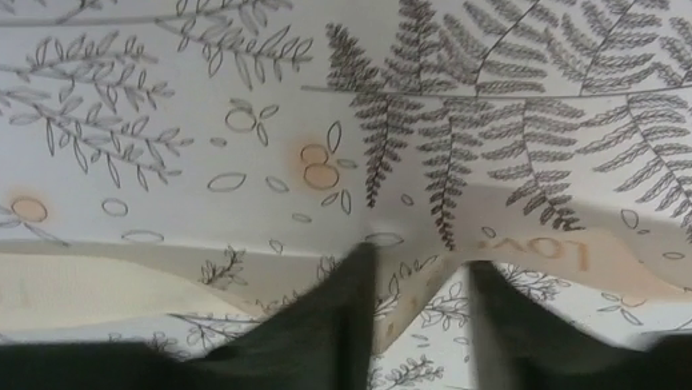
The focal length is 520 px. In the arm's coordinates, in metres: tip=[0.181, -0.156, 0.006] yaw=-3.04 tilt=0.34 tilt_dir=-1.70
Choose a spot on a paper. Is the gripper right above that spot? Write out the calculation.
Paper: at (258, 72)
Going straight down, the gripper lands at: (418, 249)
Error right in the image ≈ -0.037 m
Error up in the image ≈ 0.055 m
Image right, in the arm's axes = (cos(yaw), sin(yaw)) = (cos(-3.04), sin(-3.04)) = (-0.995, -0.101)
Image up, in the arm's axes = (-sin(yaw), cos(yaw)) = (0.101, -0.995)
Move = error right × image right + error up × image up = -0.037 × (-0.995, -0.101) + 0.055 × (0.101, -0.995) = (0.042, -0.051) m
Target = tip + move = (0.181, -0.156) + (0.042, -0.051) = (0.223, -0.207) m
Distance to move = √(0.042² + (-0.051)²) = 0.066 m
Lined up (within 0.02 m)? 0.066 ≥ 0.02, so no
